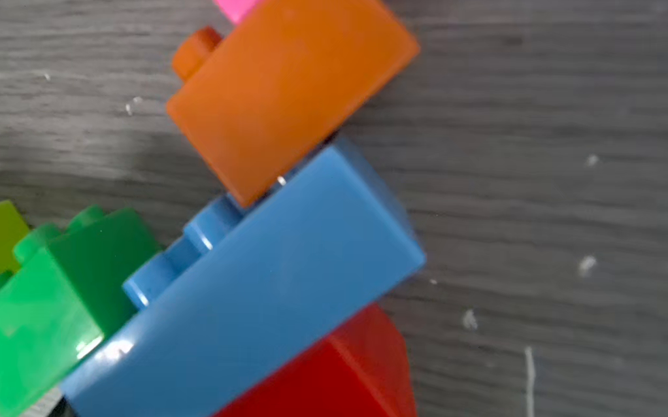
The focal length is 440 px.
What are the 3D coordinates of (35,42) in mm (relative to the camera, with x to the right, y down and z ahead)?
(-72, -37, 90)

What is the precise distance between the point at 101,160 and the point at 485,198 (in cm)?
8.2

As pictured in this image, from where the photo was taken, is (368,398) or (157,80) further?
(157,80)

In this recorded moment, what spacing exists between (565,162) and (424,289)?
32 millimetres

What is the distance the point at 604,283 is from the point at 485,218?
2.1 cm

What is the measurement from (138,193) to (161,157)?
0.010 metres

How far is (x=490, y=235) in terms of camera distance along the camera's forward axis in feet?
0.304

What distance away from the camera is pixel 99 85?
91 millimetres

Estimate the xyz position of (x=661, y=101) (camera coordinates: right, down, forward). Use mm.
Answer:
(51, -17, 86)

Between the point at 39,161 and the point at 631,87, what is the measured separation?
4.77 inches

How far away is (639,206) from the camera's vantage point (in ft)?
0.295

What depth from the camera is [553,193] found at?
90 mm

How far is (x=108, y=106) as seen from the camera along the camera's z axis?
92 millimetres

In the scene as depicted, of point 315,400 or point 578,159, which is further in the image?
point 578,159

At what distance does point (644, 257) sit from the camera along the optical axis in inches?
3.61

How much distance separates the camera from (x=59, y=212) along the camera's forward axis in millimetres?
99

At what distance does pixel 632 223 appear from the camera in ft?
0.297

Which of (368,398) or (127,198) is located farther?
(127,198)

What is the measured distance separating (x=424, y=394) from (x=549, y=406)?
2.1cm

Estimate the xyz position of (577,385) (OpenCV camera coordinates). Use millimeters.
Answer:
(41, 29, 97)

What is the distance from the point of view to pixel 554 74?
86 millimetres
